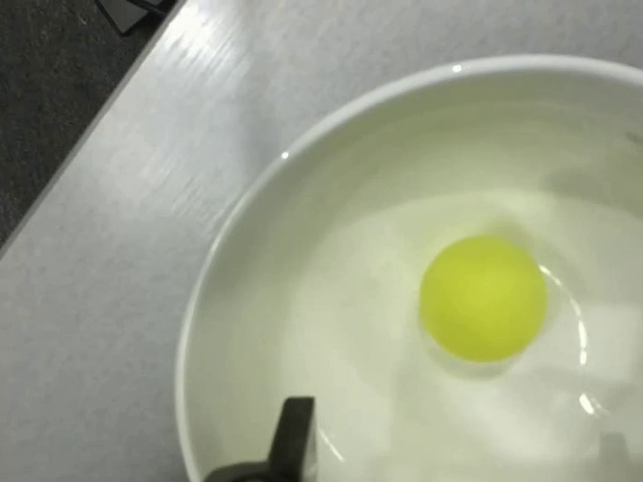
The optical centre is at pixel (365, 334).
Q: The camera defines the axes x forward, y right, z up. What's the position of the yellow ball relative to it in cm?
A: (20.0, 3.5, 1.0)
